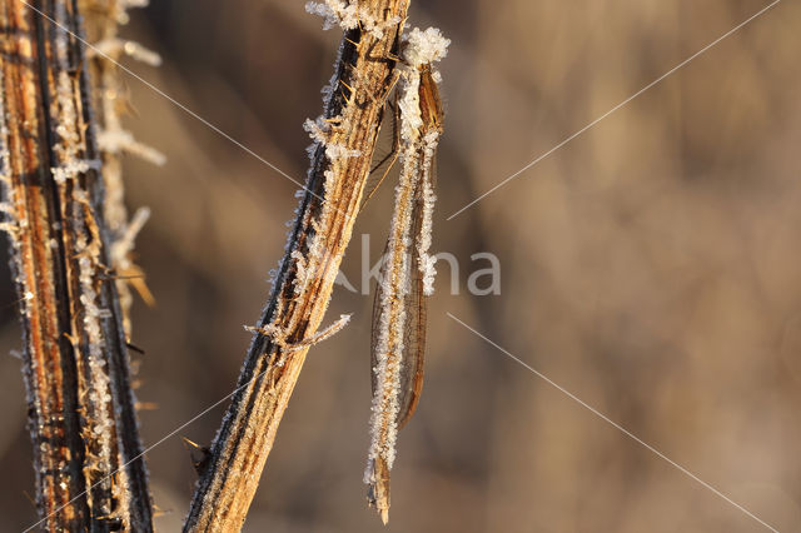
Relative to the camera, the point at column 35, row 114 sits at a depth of 0.04 meters.
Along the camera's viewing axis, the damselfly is 0.04 meters out.
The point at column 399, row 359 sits 0.04 meters from the camera.
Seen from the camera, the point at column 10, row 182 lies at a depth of 0.04 meters.
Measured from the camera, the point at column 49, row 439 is 0.04 meters away.
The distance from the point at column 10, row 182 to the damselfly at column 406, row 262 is 0.03 meters.
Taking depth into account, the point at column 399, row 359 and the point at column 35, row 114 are 0.03 meters apart.
